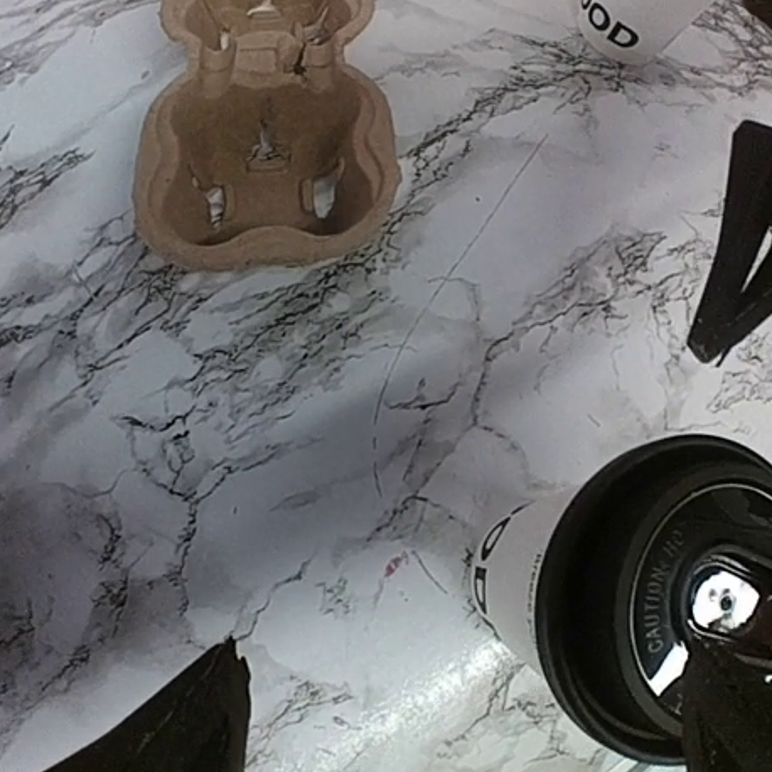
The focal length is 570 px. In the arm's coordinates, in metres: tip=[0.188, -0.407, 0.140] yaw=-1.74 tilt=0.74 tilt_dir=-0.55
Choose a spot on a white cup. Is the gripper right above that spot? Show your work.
White cup: at (637, 9)
Going straight down, the gripper lands at: (361, 596)
Error right in the image: about 0.142 m
Error up in the image: about 0.317 m
Image right, in the arm's axes = (cos(yaw), sin(yaw)) = (cos(-1.74), sin(-1.74)) = (-0.168, -0.986)
Image up, in the arm's axes = (-sin(yaw), cos(yaw)) = (0.986, -0.168)
Move = error right * image right + error up * image up = 0.142 * (-0.168, -0.986) + 0.317 * (0.986, -0.168) = (0.289, -0.193) m
Target = tip + move = (0.188, -0.407) + (0.289, -0.193) = (0.477, -0.600) m
Length of the move = sqrt(0.289^2 + (-0.193)^2) = 0.348 m
Lined up (within 0.02 m)? 0.348 >= 0.02, so no
